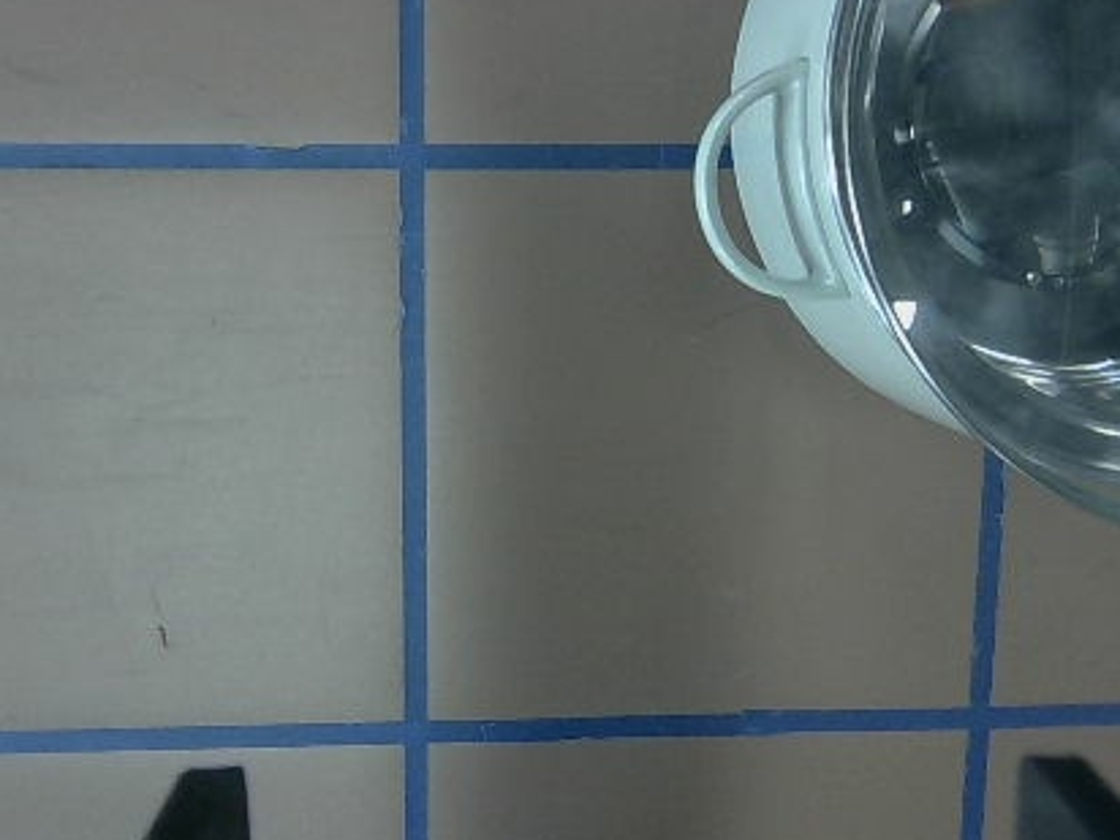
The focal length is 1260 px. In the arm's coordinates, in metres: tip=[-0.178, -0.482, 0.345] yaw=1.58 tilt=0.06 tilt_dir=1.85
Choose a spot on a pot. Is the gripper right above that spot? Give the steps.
Pot: at (1050, 123)
Going straight down, the gripper lands at: (513, 397)
Gap right in the image ≈ 0.197 m
Gap up in the image ≈ 0.102 m
Image right, in the arm's axes = (cos(yaw), sin(yaw)) = (cos(1.58), sin(1.58)) = (-0.009, 1.000)
Image up, in the arm's axes = (-sin(yaw), cos(yaw)) = (-1.000, -0.009)
Move = gap right · image right + gap up · image up = 0.197 · (-0.009, 1.000) + 0.102 · (-1.000, -0.009) = (-0.104, 0.196) m
Goal = tip + move = (-0.178, -0.482) + (-0.104, 0.196) = (-0.282, -0.286) m
Distance to move = √((-0.104)² + 0.196²) = 0.222 m
Lined up (within 0.02 m)? 0.222 ≥ 0.02, so no
